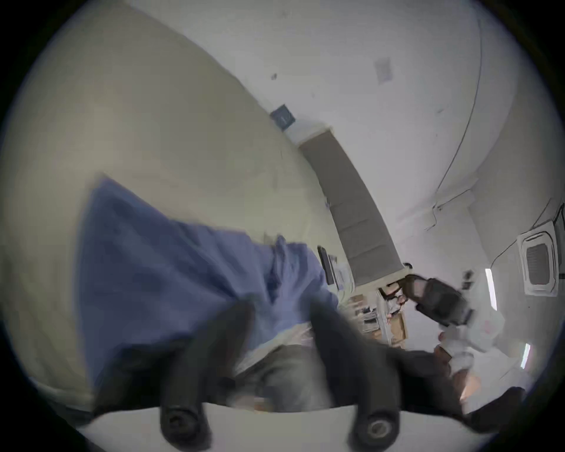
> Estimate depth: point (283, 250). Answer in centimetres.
28.7 cm or so.
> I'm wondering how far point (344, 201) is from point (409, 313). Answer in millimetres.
4476 mm
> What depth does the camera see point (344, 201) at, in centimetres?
Point (344, 201) sits about 95.0 cm away.
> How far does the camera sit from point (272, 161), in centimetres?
Looks like 52.7 cm.
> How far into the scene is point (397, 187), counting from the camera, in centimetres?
242.2 cm or so.
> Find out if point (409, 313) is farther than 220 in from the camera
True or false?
False
